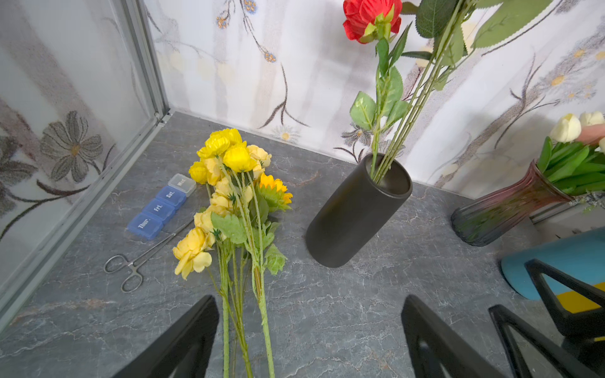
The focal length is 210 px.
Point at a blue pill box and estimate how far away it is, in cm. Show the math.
Pixel: (169, 194)
Endpoints: (161, 190), (183, 203)
Span in pixels = sqrt((183 - 161)**2 + (203 - 190)**2) = 26 px
Physical span ~ 4.3 cm
Depth = focal length * physical span / span in pixels = 210 * 4.3 / 26 = 34.7 cm
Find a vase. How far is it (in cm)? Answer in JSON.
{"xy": [362, 203], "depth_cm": 26.7}
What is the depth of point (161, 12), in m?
0.390
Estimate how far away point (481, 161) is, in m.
0.588
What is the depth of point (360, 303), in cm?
37.5
